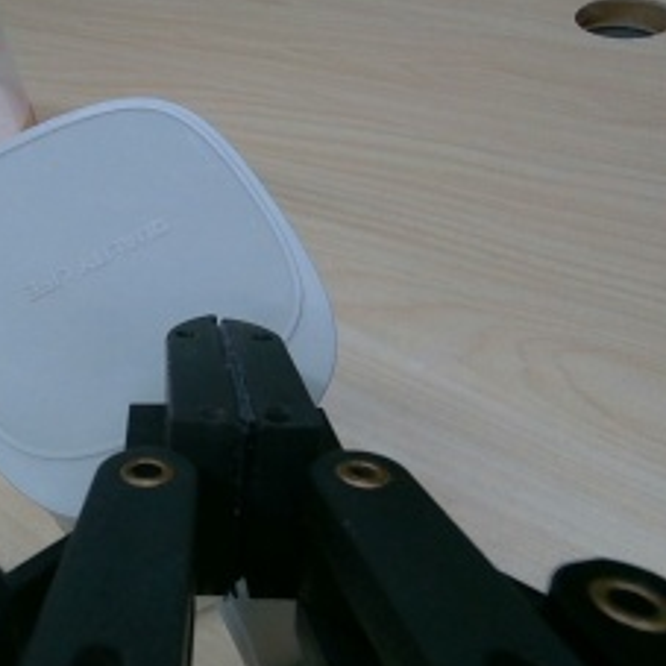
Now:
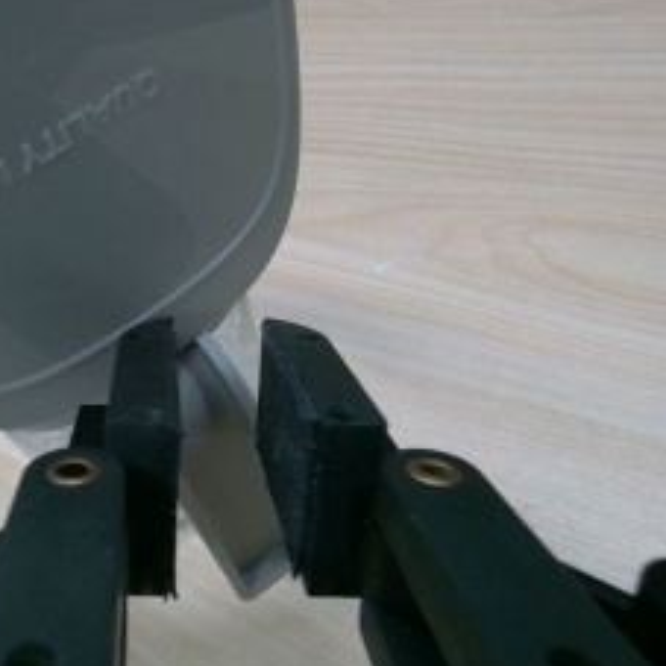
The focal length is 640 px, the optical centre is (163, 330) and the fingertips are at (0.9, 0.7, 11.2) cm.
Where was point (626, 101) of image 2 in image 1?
[664, 227]
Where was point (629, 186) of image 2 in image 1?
[659, 320]
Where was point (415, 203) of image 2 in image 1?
[453, 302]
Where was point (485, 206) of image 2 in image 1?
[520, 318]
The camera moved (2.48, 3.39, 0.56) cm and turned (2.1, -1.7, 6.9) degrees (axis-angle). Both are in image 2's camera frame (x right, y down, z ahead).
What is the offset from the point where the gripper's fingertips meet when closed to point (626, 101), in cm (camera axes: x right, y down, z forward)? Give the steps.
Same point in image 1: (664, 227)
Lens distortion: small
Corrected for the turn = (664, 227) rotated by (-2.1, 1.7, -6.9) degrees = (677, 187)
Disparity in y = 187 - 101 = 86 px
Pixels from centre = 187 - 330 = -143 px
Depth = (focal length * move down - pixels from centre * move ahead) / disparity = (640 * 3.39 - (-143) * 0.56) / 86 = (2169.6 - (-80.08)) / 86 = 2249.68 / 86 = 26.2 cm
Right of the camera ~ 19.2 cm
Down from the camera ~ -9.5 cm
From the fingertips = (right, down, depth) - fingertips = (19.2, -9.5, 26.2) - (0.9, 0.7, 11.2) = (18.3, -10.2, 15.0) cm
Between the fingers? no
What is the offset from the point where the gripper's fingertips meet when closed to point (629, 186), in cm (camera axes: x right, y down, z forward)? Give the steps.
Same point in image 1: (659, 320)
Lens distortion: small
Corrected for the turn = (659, 320) rotated by (-2.1, 1.7, -6.9) degrees = (686, 281)
Disparity in y = 281 - 186 = 95 px
Pixels from centre = 281 - 330 = -49 px
Depth = (focal length * move down - pixels from centre * move ahead) / disparity = (640 * 3.39 - (-49) * 0.56) / 95 = (2169.6 - (-27.44)) / 95 = 2197.04 / 95 = 23.1 cm
Right of the camera ~ 17.0 cm
Down from the camera ~ -5.3 cm
From the fingertips = (right, down, depth) - fingertips = (17.0, -5.3, 23.1) - (0.9, 0.7, 11.2) = (16.1, -6.0, 11.9) cm
Between the fingers? no
